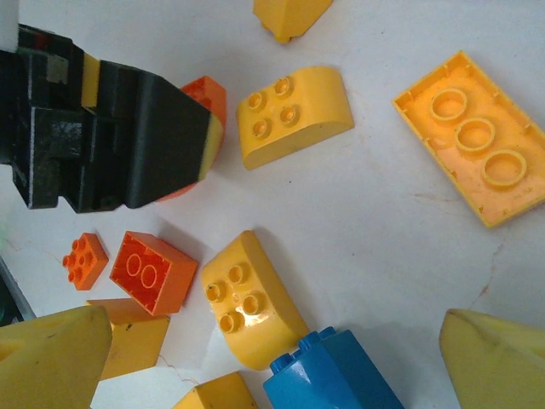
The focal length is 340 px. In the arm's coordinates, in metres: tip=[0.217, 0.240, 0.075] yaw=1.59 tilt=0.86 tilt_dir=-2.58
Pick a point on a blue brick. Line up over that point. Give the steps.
Blue brick: at (332, 379)
Spot straight below the gripper: (349, 310)
Error right in the image ≈ 0.004 m
Error up in the image ≈ -0.021 m
Image right, in the arm's axes = (cos(yaw), sin(yaw)) = (cos(1.59), sin(1.59)) = (-0.019, 1.000)
Image up, in the arm's axes = (-sin(yaw), cos(yaw)) = (-1.000, -0.019)
Move = error right × image right + error up × image up = 0.004 × (-0.019, 1.000) + (-0.021) × (-1.000, -0.019) = (0.021, 0.004) m
Target = tip + move = (0.217, 0.240) + (0.021, 0.004) = (0.238, 0.244) m
Distance to move = √(0.021² + 0.004²) = 0.021 m
Lined up to begin with (within 0.02 m)? 0.021 ≥ 0.02, so no
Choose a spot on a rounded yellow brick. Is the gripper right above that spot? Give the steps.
Rounded yellow brick: at (251, 298)
Spot straight below the gripper: (349, 310)
Error right in the image ≈ -0.039 m
Error up in the image ≈ 0.005 m
Image right, in the arm's axes = (cos(yaw), sin(yaw)) = (cos(1.59), sin(1.59)) = (-0.019, 1.000)
Image up, in the arm's axes = (-sin(yaw), cos(yaw)) = (-1.000, -0.019)
Move = error right × image right + error up × image up = -0.039 × (-0.019, 1.000) + 0.005 × (-1.000, -0.019) = (-0.004, -0.039) m
Target = tip + move = (0.217, 0.240) + (-0.004, -0.039) = (0.213, 0.201) m
Distance to move = √((-0.004)² + (-0.039)²) = 0.039 m
Lined up (within 0.02 m)? 0.039 ≥ 0.02, so no
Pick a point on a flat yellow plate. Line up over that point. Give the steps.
Flat yellow plate: at (472, 136)
Spot straight below the gripper: (349, 310)
Error right in the image ≈ 0.055 m
Error up in the image ≈ 0.066 m
Image right, in the arm's axes = (cos(yaw), sin(yaw)) = (cos(1.59), sin(1.59)) = (-0.019, 1.000)
Image up, in the arm's axes = (-sin(yaw), cos(yaw)) = (-1.000, -0.019)
Move = error right × image right + error up × image up = 0.055 × (-0.019, 1.000) + 0.066 × (-1.000, -0.019) = (-0.067, 0.054) m
Target = tip + move = (0.217, 0.240) + (-0.067, 0.054) = (0.150, 0.294) m
Distance to move = √((-0.067)² + 0.054²) = 0.086 m
Lined up to begin with (within 0.02 m)? 0.086 ≥ 0.02, so no
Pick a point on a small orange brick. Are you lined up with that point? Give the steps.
Small orange brick: at (85, 260)
Spot straight below the gripper: (349, 310)
Error right in the image ≈ -0.191 m
Error up in the image ≈ 0.028 m
Image right, in the arm's axes = (cos(yaw), sin(yaw)) = (cos(1.59), sin(1.59)) = (-0.019, 1.000)
Image up, in the arm's axes = (-sin(yaw), cos(yaw)) = (-1.000, -0.019)
Move = error right × image right + error up × image up = -0.191 × (-0.019, 1.000) + 0.028 × (-1.000, -0.019) = (-0.024, -0.192) m
Target = tip + move = (0.217, 0.240) + (-0.024, -0.192) = (0.193, 0.048) m
Distance to move = √((-0.024)² + (-0.192)²) = 0.193 m
Lined up (within 0.02 m)? 0.193 ≥ 0.02, so no
